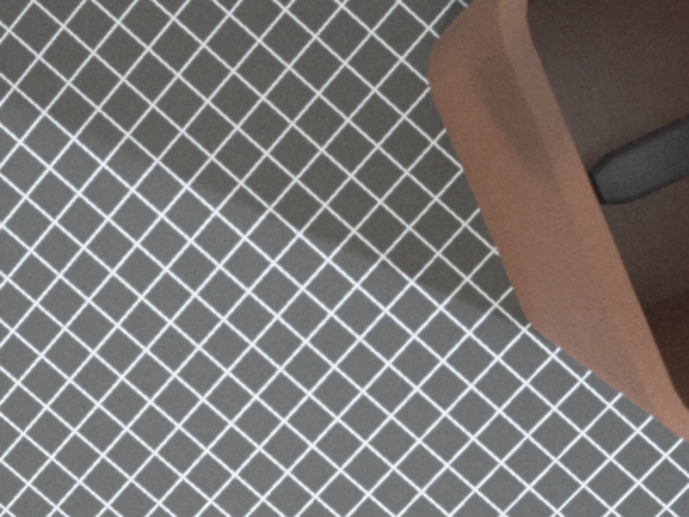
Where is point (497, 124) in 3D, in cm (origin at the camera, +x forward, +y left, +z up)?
(15.6, -3.0, 2.7)

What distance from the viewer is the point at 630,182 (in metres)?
0.20

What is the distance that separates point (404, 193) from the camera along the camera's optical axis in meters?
0.21

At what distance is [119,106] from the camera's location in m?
0.21

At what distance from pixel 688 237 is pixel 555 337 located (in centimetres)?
5.3

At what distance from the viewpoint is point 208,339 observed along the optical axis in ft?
0.71

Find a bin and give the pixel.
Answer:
(632, 79)

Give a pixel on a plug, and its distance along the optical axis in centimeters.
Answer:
[674, 152], 20.4 centimeters

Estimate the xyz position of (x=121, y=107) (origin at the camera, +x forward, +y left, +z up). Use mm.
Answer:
(207, 62, 42)

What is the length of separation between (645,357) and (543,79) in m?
0.05

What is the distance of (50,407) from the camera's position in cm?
21.6

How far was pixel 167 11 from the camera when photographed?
0.20m

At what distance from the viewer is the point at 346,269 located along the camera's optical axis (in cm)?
21.5

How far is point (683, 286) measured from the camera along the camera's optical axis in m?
0.22
